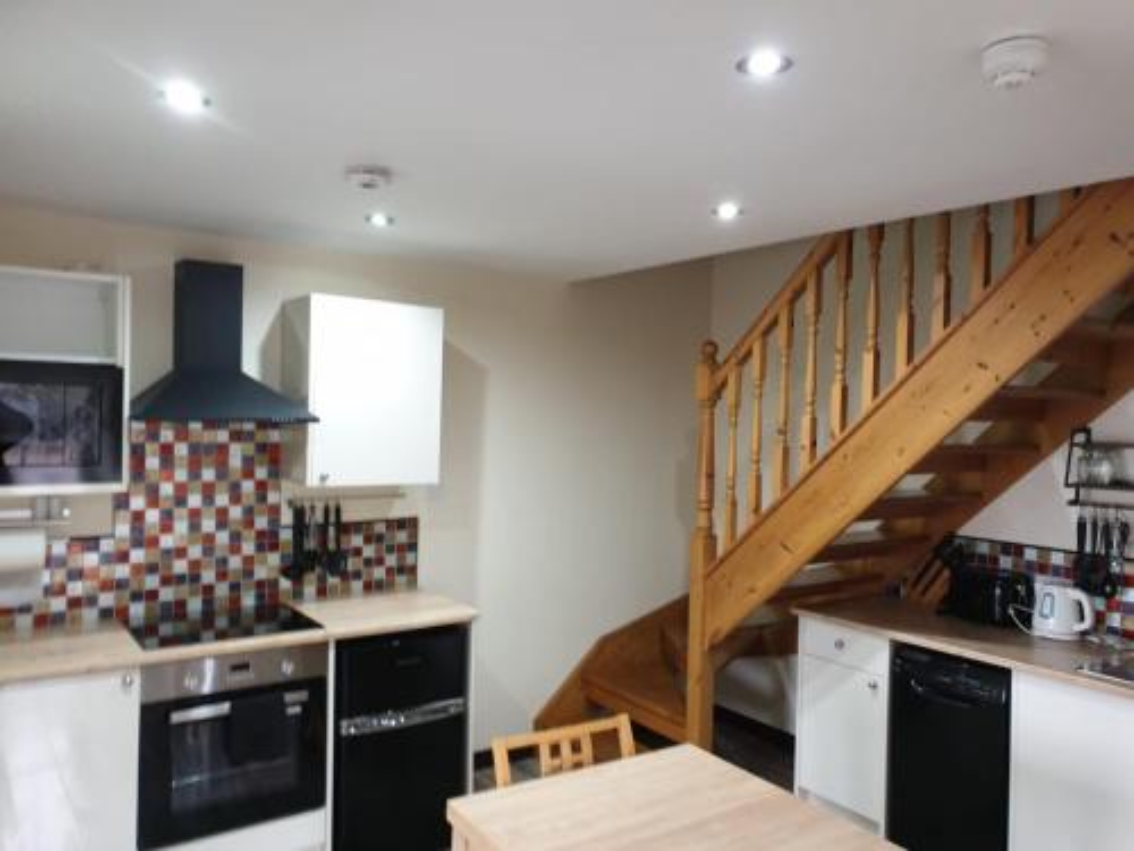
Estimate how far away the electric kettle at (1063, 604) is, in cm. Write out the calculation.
Edge pixels: (1031, 613), (1095, 613)
Actual span ≈ 22.9 cm
Span in the image = 1095 - 1031 = 64 px
Focal length ≈ 850 px
Distance = focal length * actual span / span in the image = 850 * 22.9 / 64 = 304.1 cm
